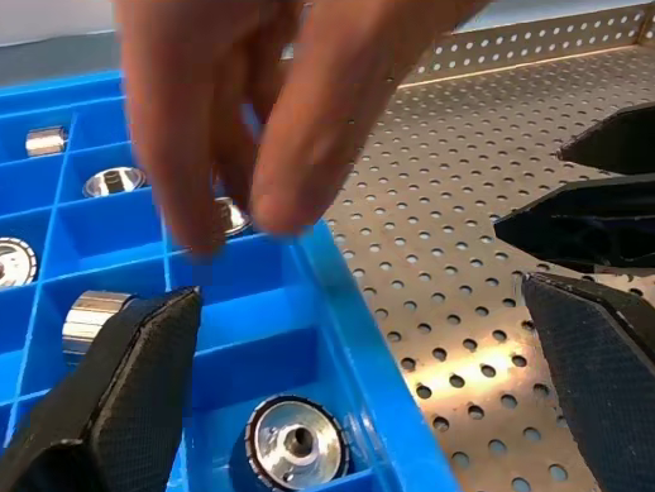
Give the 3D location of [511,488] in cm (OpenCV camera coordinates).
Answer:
(6.8, 9.0, 18.7)

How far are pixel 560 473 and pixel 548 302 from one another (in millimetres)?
131

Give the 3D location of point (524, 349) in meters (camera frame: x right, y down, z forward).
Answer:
(0.091, 0.048, 0.234)

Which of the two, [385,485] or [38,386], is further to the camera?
[38,386]

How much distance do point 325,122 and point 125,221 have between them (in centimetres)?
18.4

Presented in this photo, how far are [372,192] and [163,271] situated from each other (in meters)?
0.154

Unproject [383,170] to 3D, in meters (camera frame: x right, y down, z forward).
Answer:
(0.038, -0.052, 0.339)

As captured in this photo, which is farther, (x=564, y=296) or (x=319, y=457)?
(x=319, y=457)

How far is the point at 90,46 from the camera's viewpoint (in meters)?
0.501

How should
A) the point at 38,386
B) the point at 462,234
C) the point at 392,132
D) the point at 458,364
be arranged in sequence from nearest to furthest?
the point at 38,386
the point at 458,364
the point at 462,234
the point at 392,132

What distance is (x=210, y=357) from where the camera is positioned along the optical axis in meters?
0.169

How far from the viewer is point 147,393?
7.6 centimetres

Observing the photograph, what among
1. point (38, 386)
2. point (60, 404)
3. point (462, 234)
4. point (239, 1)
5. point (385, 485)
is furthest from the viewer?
point (462, 234)

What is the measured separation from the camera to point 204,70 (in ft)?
0.326

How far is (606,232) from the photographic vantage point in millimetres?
141

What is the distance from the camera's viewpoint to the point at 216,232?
0.463 ft

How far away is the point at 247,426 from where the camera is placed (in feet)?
0.525

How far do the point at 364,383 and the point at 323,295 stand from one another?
34 millimetres

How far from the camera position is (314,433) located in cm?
15.9

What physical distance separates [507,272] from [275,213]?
199mm

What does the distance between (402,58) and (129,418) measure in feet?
0.242

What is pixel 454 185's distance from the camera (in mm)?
328

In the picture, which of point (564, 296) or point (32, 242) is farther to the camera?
point (32, 242)
